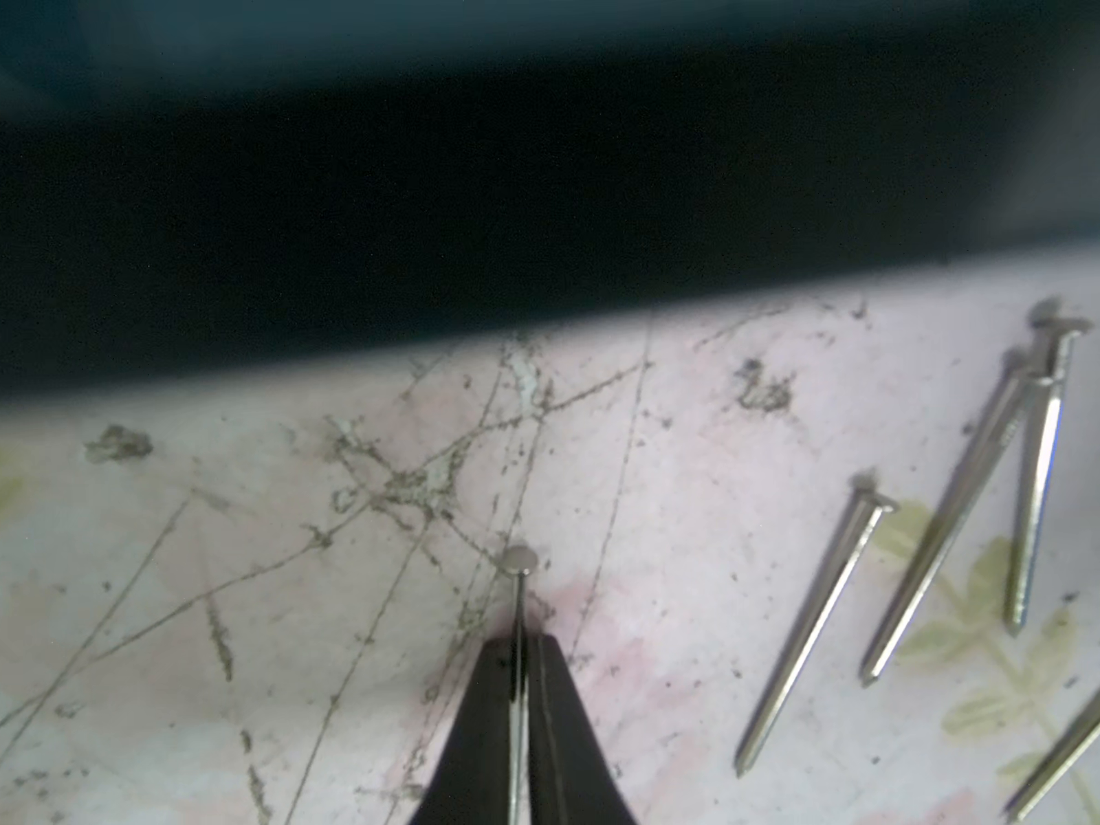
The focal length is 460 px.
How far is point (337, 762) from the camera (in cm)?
9.9
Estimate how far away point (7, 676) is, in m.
0.084
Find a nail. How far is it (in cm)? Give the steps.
Location: (1058, 331)
Endpoints: (1007, 581), (1065, 318)
Apparent span = sqrt((1065 - 1007)^2 + (581 - 318)^2) = 269 px
Physical span: about 5.8 cm
Depth = focal length * physical span / apparent span = 460 * 5.8 / 269 = 9.9 cm
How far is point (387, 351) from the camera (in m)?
0.076
